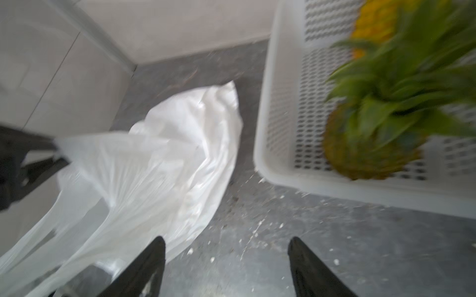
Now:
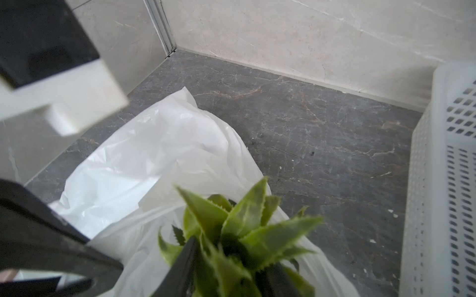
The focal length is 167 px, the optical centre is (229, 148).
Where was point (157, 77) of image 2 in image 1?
[129, 95]
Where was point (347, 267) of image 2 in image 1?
hidden
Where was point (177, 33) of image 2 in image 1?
[132, 54]
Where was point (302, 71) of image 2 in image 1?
[224, 39]
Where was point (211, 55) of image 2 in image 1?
[160, 59]
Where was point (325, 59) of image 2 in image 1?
[232, 23]
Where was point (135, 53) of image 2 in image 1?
[109, 85]
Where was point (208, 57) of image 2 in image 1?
[158, 61]
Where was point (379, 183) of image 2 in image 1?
hidden
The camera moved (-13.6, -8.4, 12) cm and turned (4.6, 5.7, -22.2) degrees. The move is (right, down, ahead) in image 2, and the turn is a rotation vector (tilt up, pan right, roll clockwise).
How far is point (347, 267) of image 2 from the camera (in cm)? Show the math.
Same point in image 1: hidden, so can't triangulate
Depth by eye ~ 21.7 cm
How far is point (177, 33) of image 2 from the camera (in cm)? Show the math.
Same point in image 1: (132, 54)
Lens distortion: small, but non-square pixels can throw off triangulation
Depth by eye ~ 55.6 cm
